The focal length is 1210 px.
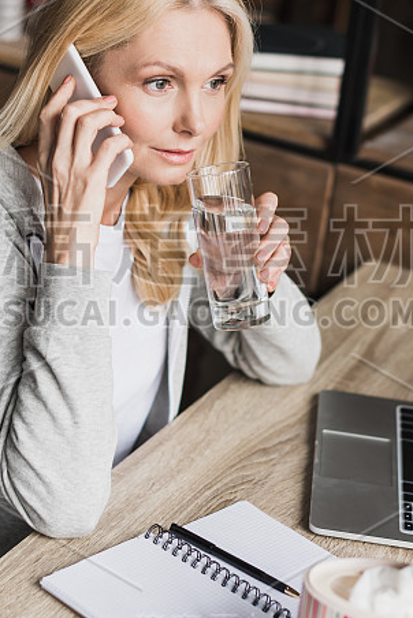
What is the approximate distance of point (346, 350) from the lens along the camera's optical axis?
1746 mm

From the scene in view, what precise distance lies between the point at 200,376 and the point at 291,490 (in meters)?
0.82

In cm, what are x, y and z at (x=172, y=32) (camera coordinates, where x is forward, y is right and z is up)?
(136, -4, 31)

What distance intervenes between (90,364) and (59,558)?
196mm

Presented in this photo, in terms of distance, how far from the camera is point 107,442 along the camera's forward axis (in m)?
1.26

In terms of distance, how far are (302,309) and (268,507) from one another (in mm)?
382

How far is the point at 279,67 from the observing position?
2110mm

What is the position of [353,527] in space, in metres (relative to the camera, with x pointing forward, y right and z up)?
(1.30, 0.16, -0.23)

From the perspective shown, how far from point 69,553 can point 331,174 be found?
989mm

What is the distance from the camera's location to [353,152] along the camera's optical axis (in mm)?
2012

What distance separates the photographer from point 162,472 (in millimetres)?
1372

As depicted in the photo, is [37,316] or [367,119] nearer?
[37,316]

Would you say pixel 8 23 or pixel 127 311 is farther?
pixel 8 23

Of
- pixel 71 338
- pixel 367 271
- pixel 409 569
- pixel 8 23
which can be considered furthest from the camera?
pixel 8 23

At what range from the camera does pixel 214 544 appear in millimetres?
1229

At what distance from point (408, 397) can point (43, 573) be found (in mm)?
632

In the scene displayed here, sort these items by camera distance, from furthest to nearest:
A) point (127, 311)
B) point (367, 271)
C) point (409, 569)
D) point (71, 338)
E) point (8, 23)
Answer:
point (8, 23) > point (367, 271) > point (127, 311) > point (71, 338) > point (409, 569)

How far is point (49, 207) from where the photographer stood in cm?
131

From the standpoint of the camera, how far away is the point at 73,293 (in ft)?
4.08

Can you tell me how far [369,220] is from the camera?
203cm

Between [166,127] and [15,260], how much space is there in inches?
9.3

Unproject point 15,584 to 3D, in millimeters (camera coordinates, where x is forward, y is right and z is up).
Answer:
(1151, -179, -259)

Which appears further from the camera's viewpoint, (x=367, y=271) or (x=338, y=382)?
(x=367, y=271)
